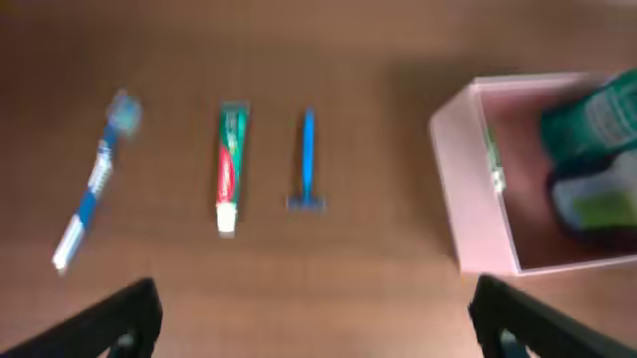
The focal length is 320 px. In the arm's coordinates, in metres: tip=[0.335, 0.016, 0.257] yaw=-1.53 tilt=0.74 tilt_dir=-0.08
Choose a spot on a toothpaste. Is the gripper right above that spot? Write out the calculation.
Toothpaste: at (229, 163)
Spot straight below the gripper: (290, 276)
Error right in the image: about -0.070 m
Error up in the image: about 0.119 m
Image right, in the arm's axes = (cos(yaw), sin(yaw)) = (cos(-1.53), sin(-1.53)) = (0.041, -0.999)
Image up, in the arm's axes = (-sin(yaw), cos(yaw)) = (0.999, 0.041)
Move = error right * image right + error up * image up = -0.070 * (0.041, -0.999) + 0.119 * (0.999, 0.041) = (0.116, 0.075) m
New position = tip + move = (0.335, 0.016) + (0.116, 0.075) = (0.451, 0.091) m
Length of the move = sqrt(0.116^2 + 0.075^2) = 0.138 m
Lined up (within 0.02 m)? 0.138 >= 0.02, so no
